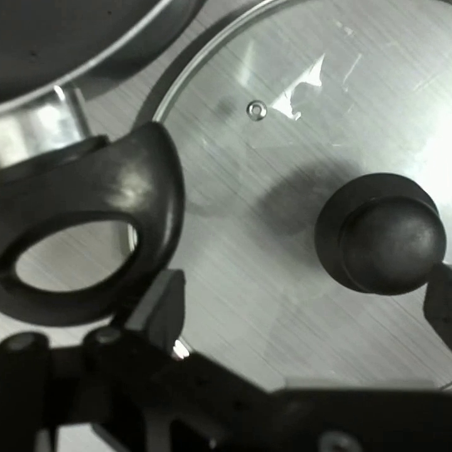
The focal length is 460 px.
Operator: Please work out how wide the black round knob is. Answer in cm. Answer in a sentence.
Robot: The breadth of the black round knob is about 5.6 centimetres.
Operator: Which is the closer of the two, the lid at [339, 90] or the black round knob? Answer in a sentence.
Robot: The nearer to the camera, of the lid at [339, 90] and the black round knob, is the black round knob.
